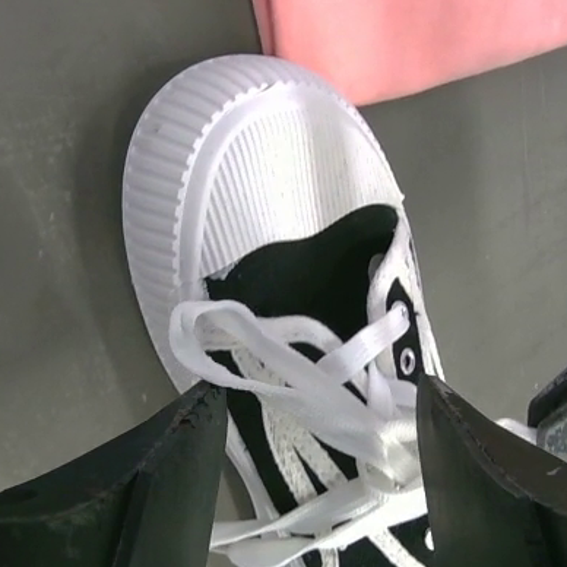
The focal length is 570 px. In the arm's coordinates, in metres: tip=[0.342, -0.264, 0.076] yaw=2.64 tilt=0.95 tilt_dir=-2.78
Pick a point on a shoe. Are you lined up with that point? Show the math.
Shoe: pixel (271, 253)
Where the gripper would land if lowered vertically: (319, 389)
Gap right in the image ≈ -0.003 m
Gap up in the image ≈ 0.035 m
Image right, in the arm's axes = (cos(yaw), sin(yaw)) = (cos(2.64), sin(2.64)) = (-0.877, 0.481)
Image up, in the arm's axes = (-sin(yaw), cos(yaw)) = (-0.481, -0.877)
Move = gap right · image right + gap up · image up = -0.003 · (-0.877, 0.481) + 0.035 · (-0.481, -0.877) = (-0.014, -0.032) m
Target = tip + move = (0.342, -0.264) + (-0.014, -0.032) = (0.328, -0.296) m
Distance to move = √((-0.014)² + (-0.032)²) = 0.035 m
Lined up (within 0.02 m)? 0.035 ≥ 0.02, so no
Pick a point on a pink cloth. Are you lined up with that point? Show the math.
Pink cloth: pixel (387, 31)
Where the gripper would land if lowered vertically: (319, 389)
Gap right in the image ≈ 0.064 m
Gap up in the image ≈ 0.106 m
Image right, in the arm's axes = (cos(yaw), sin(yaw)) = (cos(2.64), sin(2.64)) = (-0.877, 0.481)
Image up, in the arm's axes = (-sin(yaw), cos(yaw)) = (-0.481, -0.877)
Move = gap right · image right + gap up · image up = 0.064 · (-0.877, 0.481) + 0.106 · (-0.481, -0.877) = (-0.107, -0.062) m
Target = tip + move = (0.342, -0.264) + (-0.107, -0.062) = (0.235, -0.326) m
Distance to move = √((-0.107)² + (-0.062)²) = 0.124 m
Lined up (within 0.02 m)? 0.124 ≥ 0.02, so no
